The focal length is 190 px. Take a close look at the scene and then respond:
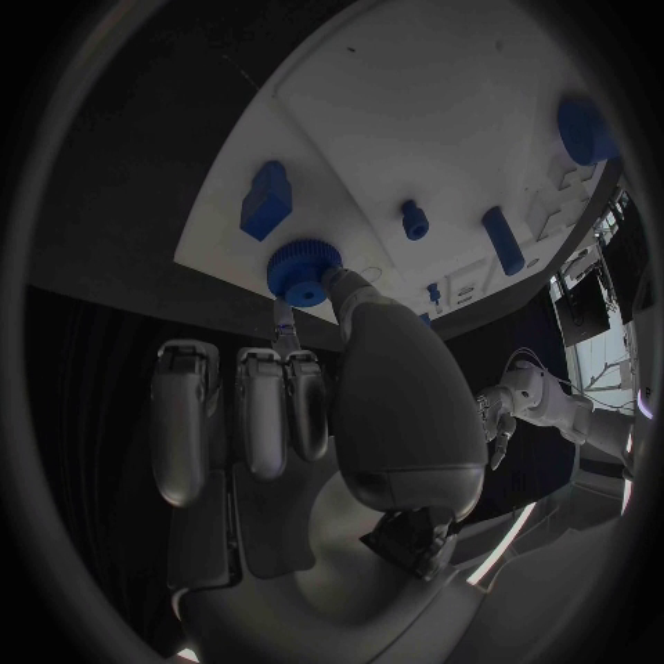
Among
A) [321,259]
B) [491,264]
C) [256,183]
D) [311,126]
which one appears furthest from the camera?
[491,264]

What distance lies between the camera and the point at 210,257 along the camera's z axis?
4.49 inches

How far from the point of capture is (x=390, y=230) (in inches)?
4.12

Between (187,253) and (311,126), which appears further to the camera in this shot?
(187,253)

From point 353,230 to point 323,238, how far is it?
22 millimetres

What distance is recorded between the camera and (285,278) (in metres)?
0.135

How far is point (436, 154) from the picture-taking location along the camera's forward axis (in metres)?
0.062

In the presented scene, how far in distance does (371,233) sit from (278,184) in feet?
0.258

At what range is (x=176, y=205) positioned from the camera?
0.077 meters

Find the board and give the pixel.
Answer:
(415, 112)

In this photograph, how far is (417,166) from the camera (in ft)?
0.223

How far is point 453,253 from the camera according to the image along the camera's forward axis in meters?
0.136

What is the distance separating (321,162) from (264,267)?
0.084 metres

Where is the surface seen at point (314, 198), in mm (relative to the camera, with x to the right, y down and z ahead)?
(-7, -60, 95)

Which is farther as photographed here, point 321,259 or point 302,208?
point 321,259

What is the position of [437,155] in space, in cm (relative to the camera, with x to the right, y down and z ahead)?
(5.1, -6.5, 6.2)

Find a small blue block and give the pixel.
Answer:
(266, 198)

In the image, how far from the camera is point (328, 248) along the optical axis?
0.419 feet

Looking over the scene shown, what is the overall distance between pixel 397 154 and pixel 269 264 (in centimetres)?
10.5
